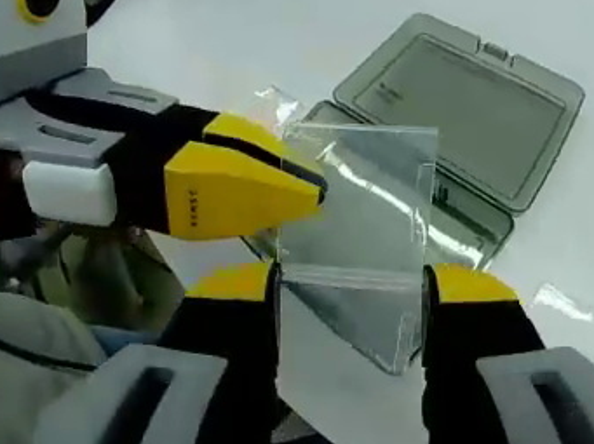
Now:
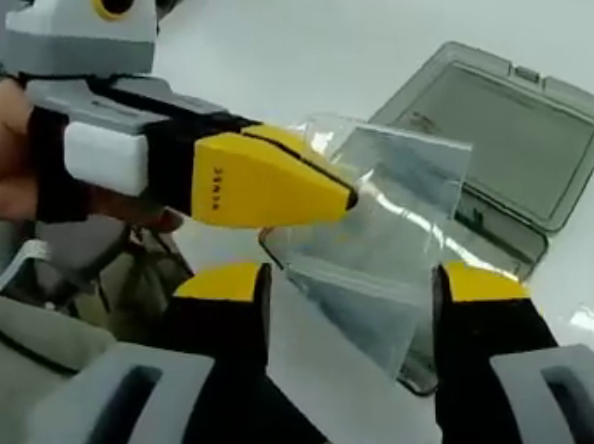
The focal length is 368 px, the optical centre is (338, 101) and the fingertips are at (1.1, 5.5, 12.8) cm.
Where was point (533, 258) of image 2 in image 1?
[499, 237]
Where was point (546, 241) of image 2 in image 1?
[511, 220]
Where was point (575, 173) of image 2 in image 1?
[541, 153]
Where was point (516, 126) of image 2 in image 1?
[483, 102]
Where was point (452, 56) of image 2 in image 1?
[420, 28]
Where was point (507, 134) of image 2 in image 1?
[474, 111]
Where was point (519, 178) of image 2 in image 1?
[485, 155]
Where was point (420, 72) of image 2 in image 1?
[387, 43]
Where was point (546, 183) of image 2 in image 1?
[511, 162]
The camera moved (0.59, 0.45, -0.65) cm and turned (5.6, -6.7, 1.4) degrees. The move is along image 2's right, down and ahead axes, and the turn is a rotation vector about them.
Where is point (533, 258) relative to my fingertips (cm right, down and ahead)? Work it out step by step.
Same point in image 1: (499, 237)
Lens distortion: too large to triangulate
Estimated depth ≈ 17.8 cm
Right of the camera ≈ 11.4 cm
Down from the camera ≈ 9.2 cm
From the fingertips = (right, down, depth) - fingertips = (11.4, 9.2, 17.8) - (1.1, 5.5, 12.8) = (10.3, 3.7, 5.0) cm
Is that point where the fingertips would close? no
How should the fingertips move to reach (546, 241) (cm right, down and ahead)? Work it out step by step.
Same point in image 1: (511, 220)
Lens distortion: too large to triangulate
Estimated depth ≈ 17.4 cm
Right of the camera ≈ 11.8 cm
Down from the camera ≈ 8.0 cm
From the fingertips = (right, down, depth) - fingertips = (11.8, 8.0, 17.4) - (1.1, 5.5, 12.8) = (10.7, 2.5, 4.6) cm
Is that point where the fingertips would close? no
